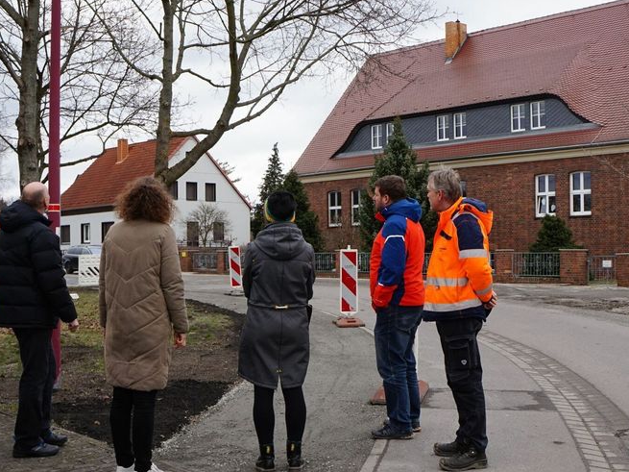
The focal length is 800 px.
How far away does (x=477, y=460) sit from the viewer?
18.2 ft

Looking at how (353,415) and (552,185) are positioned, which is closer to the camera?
(353,415)

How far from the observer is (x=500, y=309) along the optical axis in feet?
58.7

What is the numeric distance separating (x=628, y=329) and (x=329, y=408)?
842 centimetres

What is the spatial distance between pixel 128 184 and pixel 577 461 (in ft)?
12.2

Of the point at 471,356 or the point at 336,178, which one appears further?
the point at 336,178

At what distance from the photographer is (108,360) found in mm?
5114

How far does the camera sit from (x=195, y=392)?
26.4 ft

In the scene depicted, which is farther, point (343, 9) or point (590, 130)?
point (590, 130)

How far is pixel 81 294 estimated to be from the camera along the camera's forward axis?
823 inches

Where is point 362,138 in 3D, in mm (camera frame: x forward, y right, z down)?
(42366, 2535, -5126)

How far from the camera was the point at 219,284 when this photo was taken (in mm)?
28609

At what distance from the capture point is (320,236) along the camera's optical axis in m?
39.5

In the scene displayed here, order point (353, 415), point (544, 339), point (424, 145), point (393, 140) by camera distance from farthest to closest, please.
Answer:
point (424, 145) → point (393, 140) → point (544, 339) → point (353, 415)

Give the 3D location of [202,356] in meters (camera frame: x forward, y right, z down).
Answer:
(10.54, -1.49, 1.59)

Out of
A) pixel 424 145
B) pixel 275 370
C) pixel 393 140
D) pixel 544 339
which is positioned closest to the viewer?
pixel 275 370

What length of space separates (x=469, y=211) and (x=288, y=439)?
2008 mm

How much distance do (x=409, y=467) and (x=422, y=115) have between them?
34974 mm

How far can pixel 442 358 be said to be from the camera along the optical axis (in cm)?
1083

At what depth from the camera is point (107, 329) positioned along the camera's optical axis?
516 centimetres

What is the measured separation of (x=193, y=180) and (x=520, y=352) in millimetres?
48287

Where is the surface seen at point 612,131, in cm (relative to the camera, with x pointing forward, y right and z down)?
(3248, 1200, -422)

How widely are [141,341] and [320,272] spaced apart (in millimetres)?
28924
